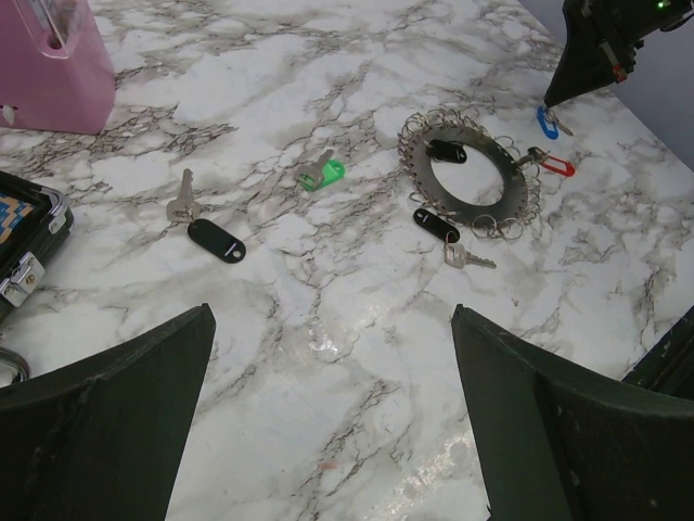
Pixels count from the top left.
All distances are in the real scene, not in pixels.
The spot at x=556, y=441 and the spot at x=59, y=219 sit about 30.5 centimetres from each other.
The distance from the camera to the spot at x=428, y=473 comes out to 29.4 centimetres.
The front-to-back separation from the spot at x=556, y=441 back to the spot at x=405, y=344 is 25.9 centimetres.
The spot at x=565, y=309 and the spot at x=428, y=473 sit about 20.9 centimetres from each other.
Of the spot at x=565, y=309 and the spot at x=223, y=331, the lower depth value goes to the spot at x=223, y=331.
